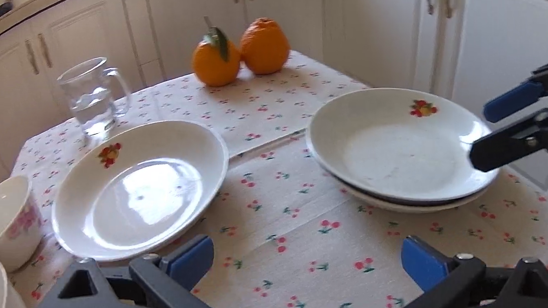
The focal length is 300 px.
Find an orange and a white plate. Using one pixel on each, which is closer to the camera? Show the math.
Orange: pixel (264, 44), depth ≈ 44.0 cm
White plate: pixel (149, 182), depth ≈ 27.5 cm
Depths: 27.5 < 44.0
Closer: white plate
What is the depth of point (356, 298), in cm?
18.4
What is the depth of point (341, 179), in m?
0.223
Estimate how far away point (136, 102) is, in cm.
42.8
